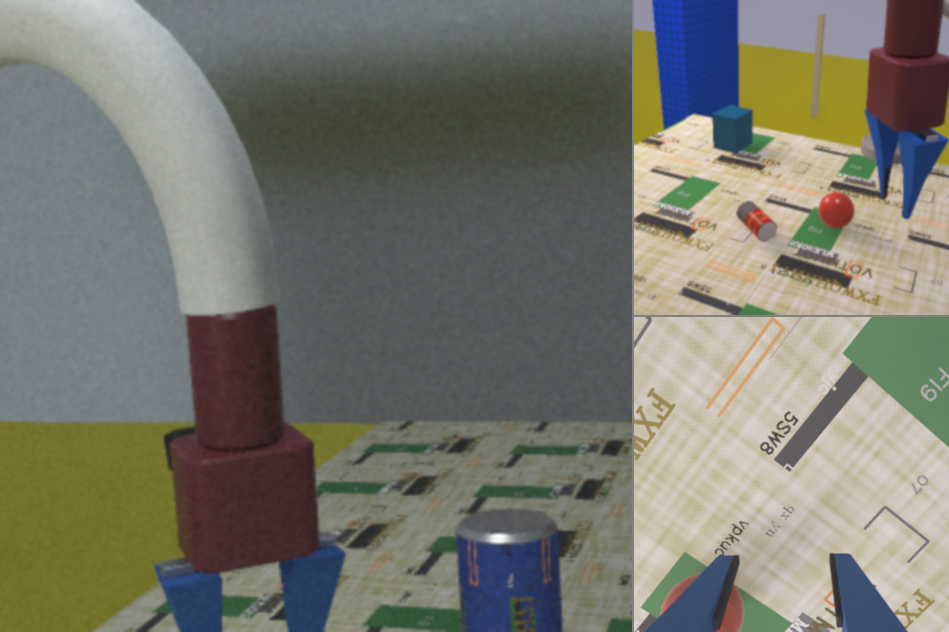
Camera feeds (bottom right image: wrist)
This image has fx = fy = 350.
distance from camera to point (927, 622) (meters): 0.213
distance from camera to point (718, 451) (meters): 0.186
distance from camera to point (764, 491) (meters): 0.192
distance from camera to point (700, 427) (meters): 0.183
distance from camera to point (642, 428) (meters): 0.184
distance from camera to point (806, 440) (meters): 0.183
